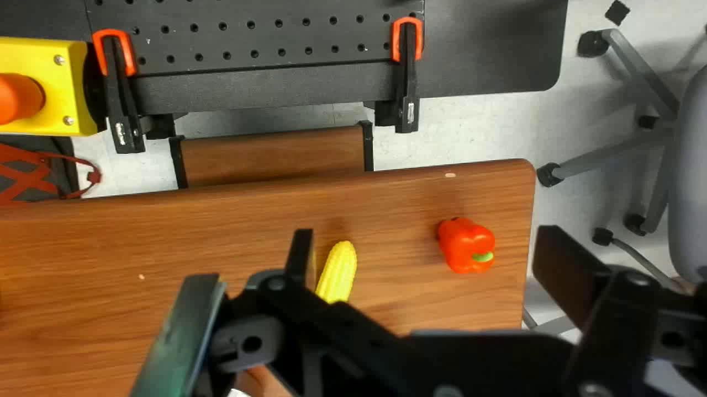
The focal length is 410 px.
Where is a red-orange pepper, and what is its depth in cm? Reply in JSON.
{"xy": [467, 245], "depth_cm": 38.2}
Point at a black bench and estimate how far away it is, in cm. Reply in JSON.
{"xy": [491, 43], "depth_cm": 43.8}
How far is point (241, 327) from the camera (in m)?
0.107
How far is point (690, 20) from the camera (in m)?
1.237
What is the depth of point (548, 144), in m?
1.284
